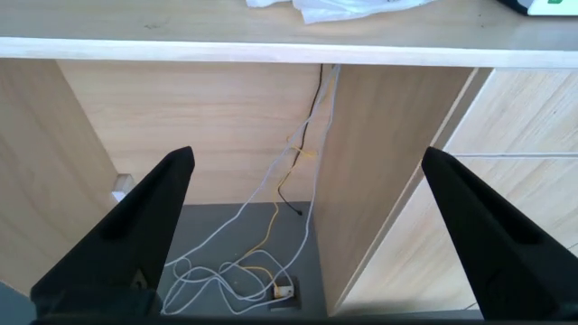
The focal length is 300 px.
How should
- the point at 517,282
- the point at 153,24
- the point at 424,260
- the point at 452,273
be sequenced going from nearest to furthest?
the point at 517,282, the point at 153,24, the point at 424,260, the point at 452,273

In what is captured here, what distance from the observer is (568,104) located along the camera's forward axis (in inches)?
13.50

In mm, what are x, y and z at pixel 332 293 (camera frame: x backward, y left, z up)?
(-934, -145, -388)

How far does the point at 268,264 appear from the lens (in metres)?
1.092

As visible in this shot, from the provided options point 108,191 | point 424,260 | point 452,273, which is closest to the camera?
point 424,260

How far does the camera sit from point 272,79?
0.821m

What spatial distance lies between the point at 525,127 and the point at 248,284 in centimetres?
93.3

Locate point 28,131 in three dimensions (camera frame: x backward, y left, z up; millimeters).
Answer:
(-668, 586, 91)

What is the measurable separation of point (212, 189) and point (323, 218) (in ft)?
1.503

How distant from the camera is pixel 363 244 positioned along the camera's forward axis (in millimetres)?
653

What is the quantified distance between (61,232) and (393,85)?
2.836 feet

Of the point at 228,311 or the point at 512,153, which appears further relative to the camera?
the point at 228,311

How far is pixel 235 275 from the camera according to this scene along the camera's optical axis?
1067 millimetres

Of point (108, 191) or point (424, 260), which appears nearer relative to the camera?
point (424, 260)

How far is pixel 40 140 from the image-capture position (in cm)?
70.2

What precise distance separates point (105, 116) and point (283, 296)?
81.6cm

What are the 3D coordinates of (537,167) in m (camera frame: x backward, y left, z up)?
(-0.455, -0.390, 0.006)

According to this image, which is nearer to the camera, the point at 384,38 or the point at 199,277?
the point at 384,38

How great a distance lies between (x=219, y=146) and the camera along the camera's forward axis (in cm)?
100.7

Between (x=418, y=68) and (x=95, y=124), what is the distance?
2.994ft

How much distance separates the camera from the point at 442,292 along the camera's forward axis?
0.816m

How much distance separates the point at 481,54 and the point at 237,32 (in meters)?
0.230

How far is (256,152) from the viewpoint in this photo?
3.392 ft
